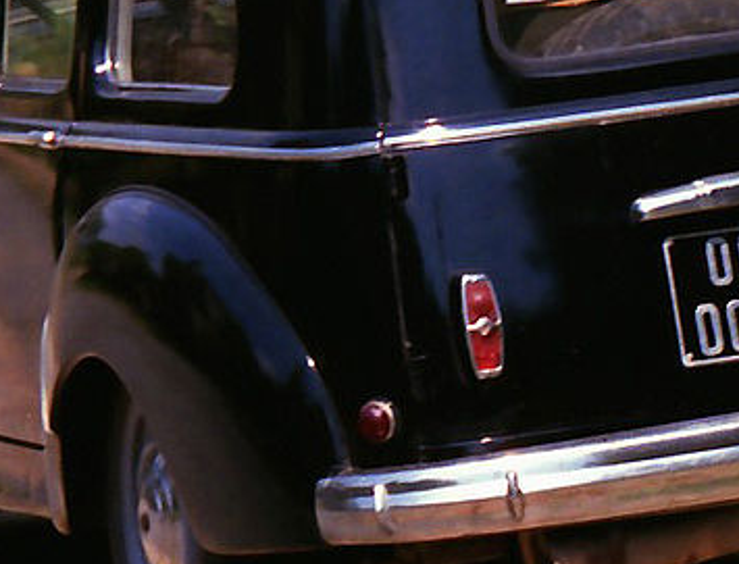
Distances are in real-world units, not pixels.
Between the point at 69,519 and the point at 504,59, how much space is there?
1494mm

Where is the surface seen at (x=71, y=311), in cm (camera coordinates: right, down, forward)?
(-60, 6, 617)

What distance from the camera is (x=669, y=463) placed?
5.51 m

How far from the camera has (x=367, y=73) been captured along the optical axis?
18.5ft

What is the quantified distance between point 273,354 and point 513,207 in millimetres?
519

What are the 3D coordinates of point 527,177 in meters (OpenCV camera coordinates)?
(0.29, -0.19, 5.58)

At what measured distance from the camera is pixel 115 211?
607 centimetres

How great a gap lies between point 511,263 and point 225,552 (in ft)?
2.57

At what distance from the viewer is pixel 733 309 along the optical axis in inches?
222

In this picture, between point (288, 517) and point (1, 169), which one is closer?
point (288, 517)

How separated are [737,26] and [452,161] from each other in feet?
2.39

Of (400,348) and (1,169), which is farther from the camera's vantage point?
(1,169)

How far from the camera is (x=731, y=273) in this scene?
565cm

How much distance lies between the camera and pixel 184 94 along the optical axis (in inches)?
239

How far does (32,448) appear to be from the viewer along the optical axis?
22.1ft

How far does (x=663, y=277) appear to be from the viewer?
5621mm

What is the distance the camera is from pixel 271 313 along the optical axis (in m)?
5.65

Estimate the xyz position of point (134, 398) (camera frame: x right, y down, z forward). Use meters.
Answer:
(-0.46, 0.23, 6.00)

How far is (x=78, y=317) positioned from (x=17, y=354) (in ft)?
1.97

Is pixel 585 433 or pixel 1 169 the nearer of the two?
pixel 585 433

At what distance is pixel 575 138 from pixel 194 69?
0.89 metres
